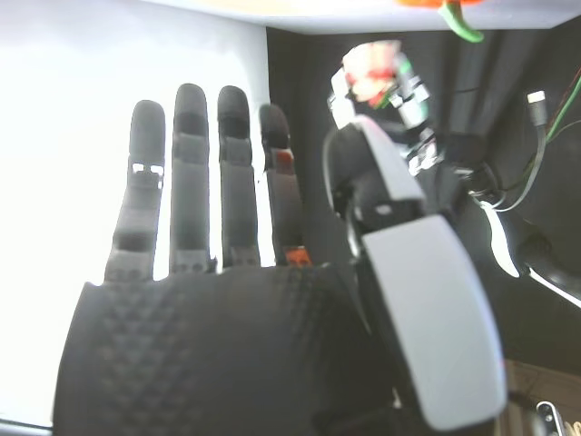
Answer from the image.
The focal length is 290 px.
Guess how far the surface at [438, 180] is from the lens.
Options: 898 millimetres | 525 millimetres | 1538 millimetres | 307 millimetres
898 millimetres
